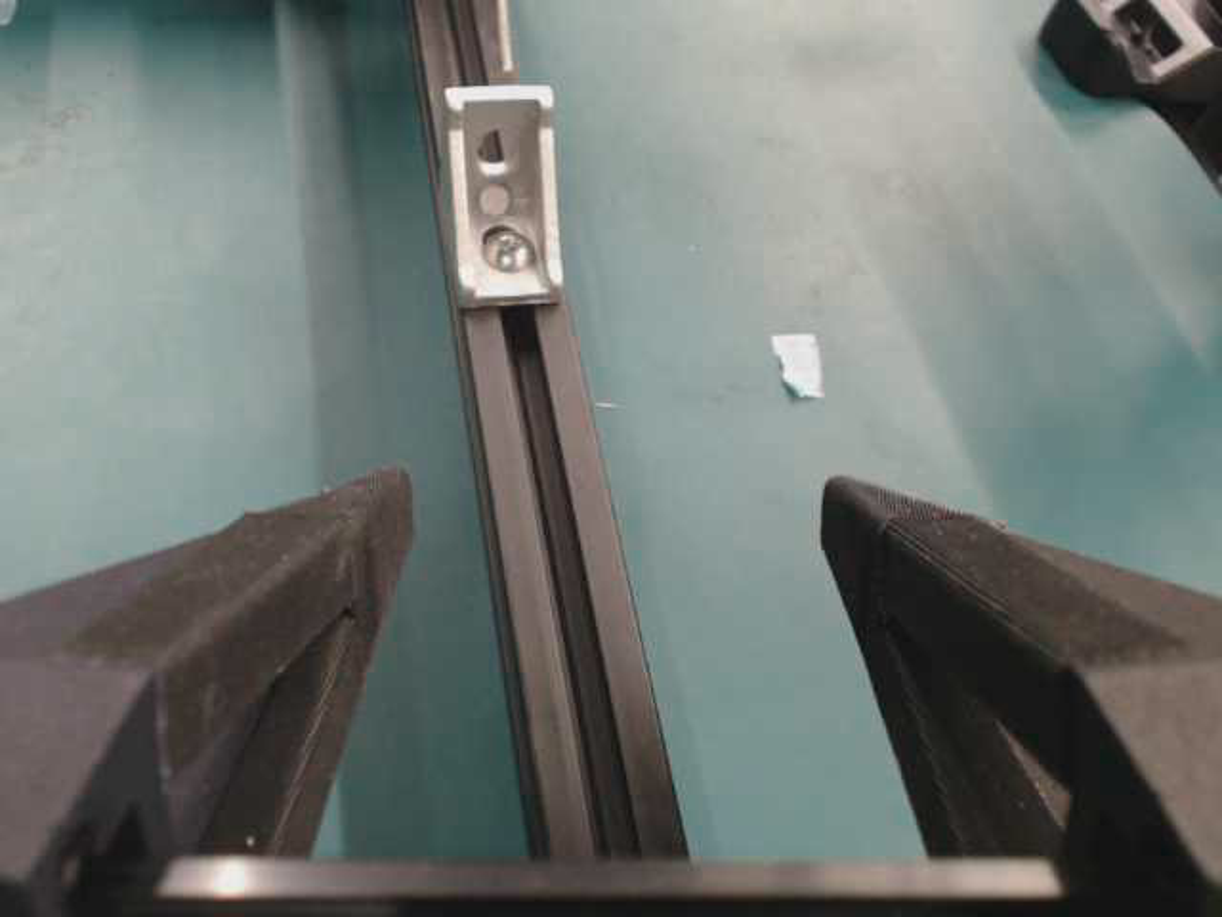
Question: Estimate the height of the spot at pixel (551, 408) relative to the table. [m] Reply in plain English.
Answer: The spot at pixel (551, 408) is 0.035 m above the table.

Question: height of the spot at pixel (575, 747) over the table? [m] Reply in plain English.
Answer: Measured up from the table, the spot at pixel (575, 747) is at 0.037 m.

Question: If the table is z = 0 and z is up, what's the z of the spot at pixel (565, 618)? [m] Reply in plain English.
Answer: Measured up from the table, the spot at pixel (565, 618) is at 0.034 m.

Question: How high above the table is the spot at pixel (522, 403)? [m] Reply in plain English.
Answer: Measured up from the table, the spot at pixel (522, 403) is at 0.034 m.

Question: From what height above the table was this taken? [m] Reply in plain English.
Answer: The camera is 0.201 m above the table.

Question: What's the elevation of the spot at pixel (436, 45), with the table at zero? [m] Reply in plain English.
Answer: The spot at pixel (436, 45) is 0.036 m above the table.

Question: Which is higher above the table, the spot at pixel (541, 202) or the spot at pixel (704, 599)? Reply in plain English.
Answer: The one that's higher is the spot at pixel (541, 202).

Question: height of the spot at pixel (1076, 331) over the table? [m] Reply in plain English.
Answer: Relative to the table, the height of the spot at pixel (1076, 331) is 0.000 m.

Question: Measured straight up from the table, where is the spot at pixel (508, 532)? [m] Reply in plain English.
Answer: Relative to the table, the height of the spot at pixel (508, 532) is 0.037 m.

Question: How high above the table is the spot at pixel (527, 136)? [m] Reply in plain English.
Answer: Measured up from the table, the spot at pixel (527, 136) is at 0.056 m.

